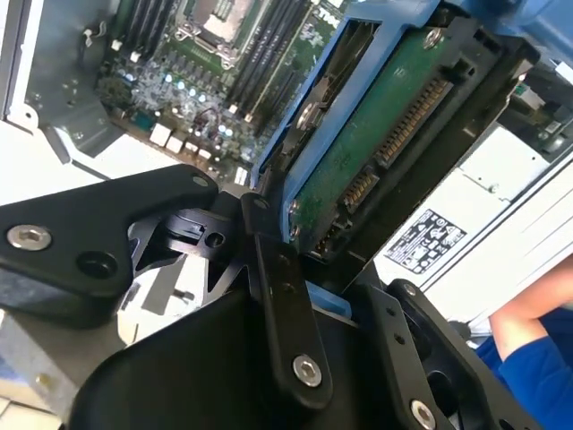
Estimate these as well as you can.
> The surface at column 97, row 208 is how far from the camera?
Roughly 8.0 centimetres from the viewpoint.
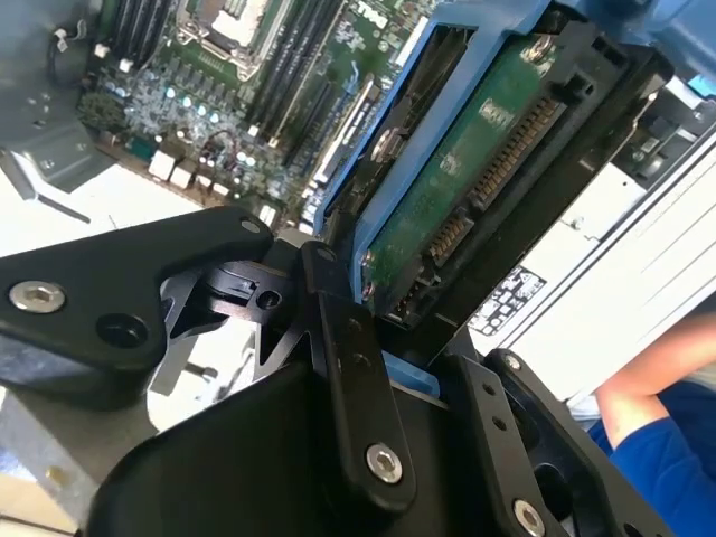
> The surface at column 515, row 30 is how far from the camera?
Roughly 9.7 centimetres from the viewpoint.
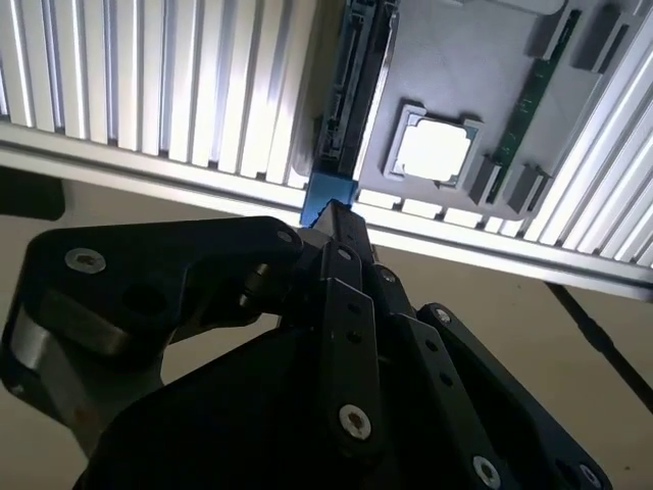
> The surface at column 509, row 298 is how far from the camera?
Roughly 145.0 centimetres from the viewpoint.
